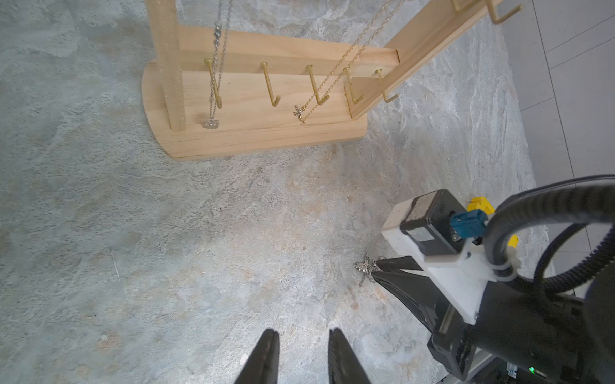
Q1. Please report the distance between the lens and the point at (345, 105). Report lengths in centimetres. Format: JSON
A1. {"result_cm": 30.0}

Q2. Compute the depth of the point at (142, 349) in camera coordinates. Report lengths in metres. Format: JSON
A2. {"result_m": 0.174}

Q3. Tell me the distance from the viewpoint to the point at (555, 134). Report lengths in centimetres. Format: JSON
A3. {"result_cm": 52.6}

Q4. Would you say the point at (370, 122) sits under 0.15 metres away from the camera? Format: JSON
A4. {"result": false}

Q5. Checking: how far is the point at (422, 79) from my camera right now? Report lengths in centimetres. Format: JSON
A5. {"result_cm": 40.0}

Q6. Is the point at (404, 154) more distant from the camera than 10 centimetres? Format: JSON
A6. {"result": true}

